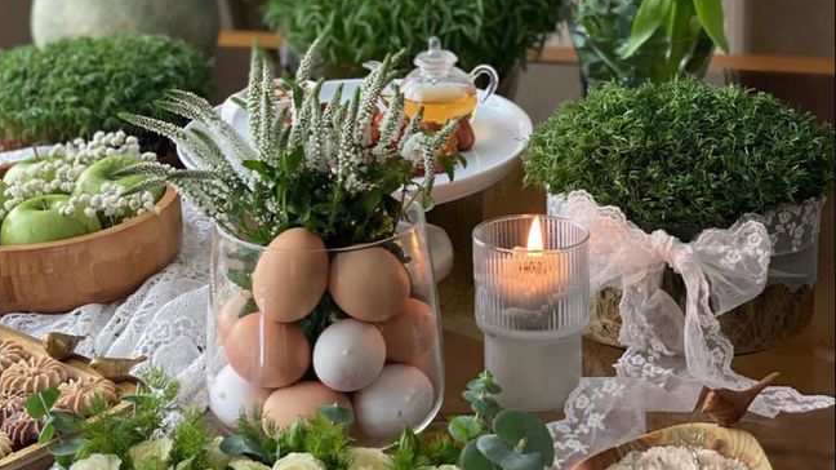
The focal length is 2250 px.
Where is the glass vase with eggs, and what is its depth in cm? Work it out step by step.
Pixel: (318, 252)
Opposite edges: (306, 54), (356, 438)
Span in pixels = sqrt((356 - 306)^2 + (438 - 54)^2) = 387 px
True span ≈ 22.9 cm
Depth = focal length * true span / span in pixels = 2250 * 22.9 / 387 = 133.1 cm
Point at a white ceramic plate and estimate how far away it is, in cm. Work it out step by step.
Pixel: (481, 159)
Opposite edges: (187, 125), (523, 149)
Span in pixels = sqrt((523 - 187)^2 + (149 - 125)^2) = 337 px
True span ≈ 25.4 cm
Depth = focal length * true span / span in pixels = 2250 * 25.4 / 337 = 169.6 cm
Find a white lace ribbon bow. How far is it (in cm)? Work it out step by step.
Pixel: (699, 273)
Opposite edges: (563, 208), (733, 347)
Span in pixels = sqrt((733 - 563)^2 + (347 - 208)^2) = 220 px
True span ≈ 14.2 cm
Depth = focal length * true span / span in pixels = 2250 * 14.2 / 220 = 145.2 cm
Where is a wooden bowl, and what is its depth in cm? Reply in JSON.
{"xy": [50, 264], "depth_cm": 154.4}
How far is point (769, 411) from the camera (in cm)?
140.3
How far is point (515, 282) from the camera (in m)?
1.422
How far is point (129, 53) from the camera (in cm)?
189.6
